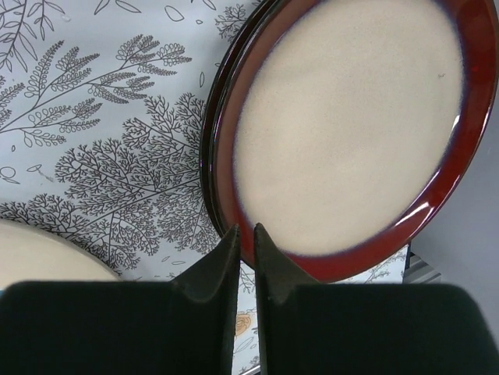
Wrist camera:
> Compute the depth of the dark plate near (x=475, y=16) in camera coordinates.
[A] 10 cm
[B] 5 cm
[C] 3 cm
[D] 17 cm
[D]
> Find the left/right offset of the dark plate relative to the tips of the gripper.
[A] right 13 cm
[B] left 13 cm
[A]
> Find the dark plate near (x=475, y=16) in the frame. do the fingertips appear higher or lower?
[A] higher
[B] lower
[B]
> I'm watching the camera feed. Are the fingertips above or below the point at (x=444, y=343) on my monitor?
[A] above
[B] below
[A]
